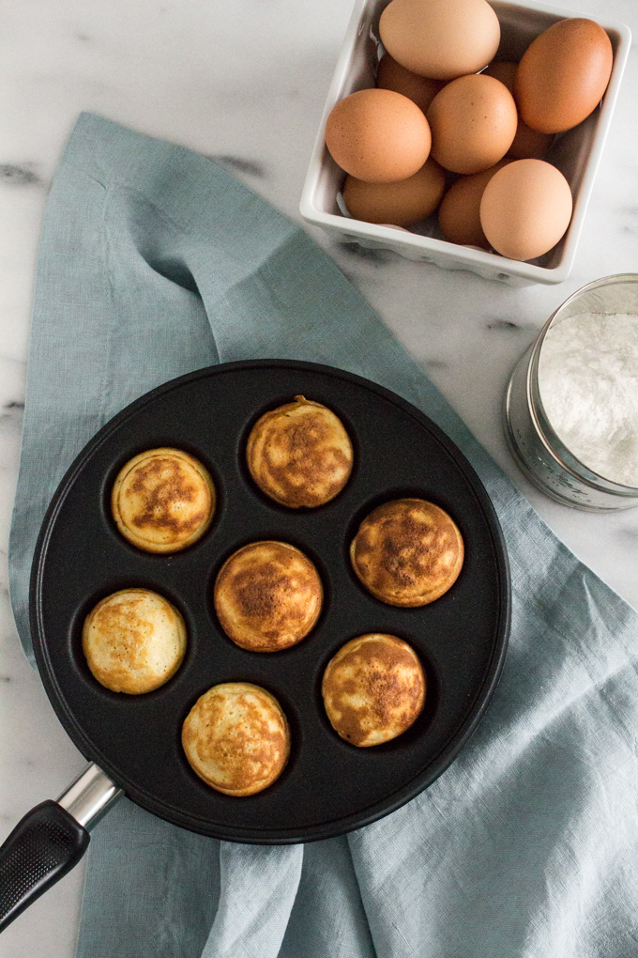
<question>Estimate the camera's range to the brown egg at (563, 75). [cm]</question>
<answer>approx. 45.7 centimetres</answer>
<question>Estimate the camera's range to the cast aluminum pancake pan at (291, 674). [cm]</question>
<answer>approx. 48.4 centimetres</answer>
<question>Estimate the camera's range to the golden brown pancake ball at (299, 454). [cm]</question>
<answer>approx. 48.8 centimetres</answer>
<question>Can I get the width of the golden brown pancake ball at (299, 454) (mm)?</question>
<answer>approx. 50 millimetres</answer>
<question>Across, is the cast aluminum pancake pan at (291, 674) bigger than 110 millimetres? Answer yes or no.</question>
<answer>yes</answer>
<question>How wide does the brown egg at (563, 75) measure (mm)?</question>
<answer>approx. 40 millimetres</answer>
